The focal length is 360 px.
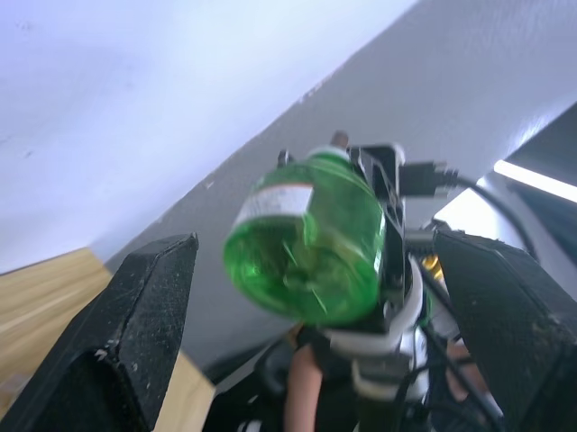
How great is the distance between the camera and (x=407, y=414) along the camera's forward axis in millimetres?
256

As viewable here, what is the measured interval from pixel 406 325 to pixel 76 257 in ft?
1.492

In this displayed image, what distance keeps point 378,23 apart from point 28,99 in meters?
0.610

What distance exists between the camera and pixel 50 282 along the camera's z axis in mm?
432

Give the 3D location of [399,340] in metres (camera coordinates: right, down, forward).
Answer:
(0.078, 0.088, 0.240)

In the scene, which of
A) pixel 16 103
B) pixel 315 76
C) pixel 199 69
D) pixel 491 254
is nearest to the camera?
pixel 491 254

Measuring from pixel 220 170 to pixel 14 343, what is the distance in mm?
415

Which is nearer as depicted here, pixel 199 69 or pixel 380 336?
pixel 380 336

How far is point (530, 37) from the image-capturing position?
0.694 metres

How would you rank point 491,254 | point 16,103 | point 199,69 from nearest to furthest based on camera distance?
point 491,254, point 16,103, point 199,69

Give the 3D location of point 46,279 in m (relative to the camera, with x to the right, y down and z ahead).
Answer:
(-0.286, 0.084, 0.429)

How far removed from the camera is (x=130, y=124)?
32.5 cm

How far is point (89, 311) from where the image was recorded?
0.221 ft

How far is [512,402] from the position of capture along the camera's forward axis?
6.9 cm

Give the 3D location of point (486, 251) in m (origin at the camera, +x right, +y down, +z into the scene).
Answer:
(0.047, 0.009, 0.081)

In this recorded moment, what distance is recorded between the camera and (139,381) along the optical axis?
0.212 ft

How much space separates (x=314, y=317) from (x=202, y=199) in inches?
23.09

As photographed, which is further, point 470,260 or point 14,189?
point 14,189

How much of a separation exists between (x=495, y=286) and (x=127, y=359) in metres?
0.074

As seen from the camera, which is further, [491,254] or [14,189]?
[14,189]

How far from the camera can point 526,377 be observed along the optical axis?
2.56 inches

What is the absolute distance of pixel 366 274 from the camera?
0.117 m
